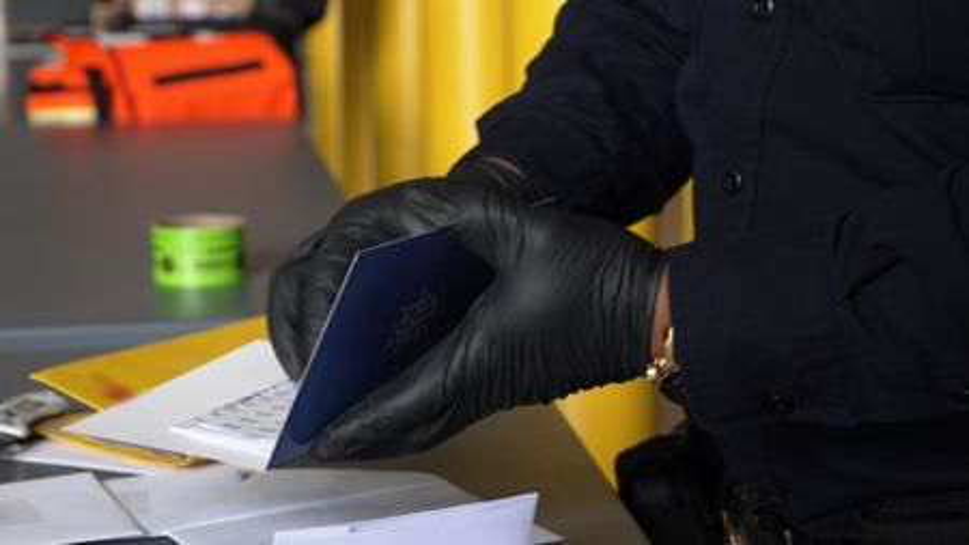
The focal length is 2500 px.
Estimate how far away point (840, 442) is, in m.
1.37
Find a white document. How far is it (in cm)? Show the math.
Position in the image: (192, 403)
Edge pixels: (72, 431), (285, 373)
Size in pixels = √((285 − 72)² + (431 − 373)²) = 221 px
True size ≈ 12.0 cm
Distance from the camera = focal length × true size ÷ size in pixels = 2500 × 12.0 ÷ 221 = 135.7 cm
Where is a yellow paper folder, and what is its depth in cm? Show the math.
Position in the image: (145, 365)
Edge pixels: (31, 378), (265, 328)
Size in pixels = √((265 − 31)² + (378 − 328)²) = 239 px
True size ≈ 13.8 cm
Distance from the camera = focal length × true size ÷ size in pixels = 2500 × 13.8 ÷ 239 = 144.4 cm
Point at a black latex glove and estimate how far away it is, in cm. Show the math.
Position in the image: (517, 328)
Edge pixels: (324, 457), (638, 238)
Size in pixels = √((638 − 324)² + (457 − 238)²) = 383 px
True size ≈ 18.5 cm
Distance from the camera = focal length × true size ÷ size in pixels = 2500 × 18.5 ÷ 383 = 120.8 cm
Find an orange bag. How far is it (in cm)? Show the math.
Position in the image: (166, 80)
Edge pixels: (31, 85), (293, 76)
Size in pixels = √((293 − 31)² + (85 − 76)²) = 262 px
True size ≈ 27.2 cm
Distance from the camera = focal length × true size ÷ size in pixels = 2500 × 27.2 ÷ 262 = 259.5 cm
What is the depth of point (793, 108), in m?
1.36
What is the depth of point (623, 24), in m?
1.53
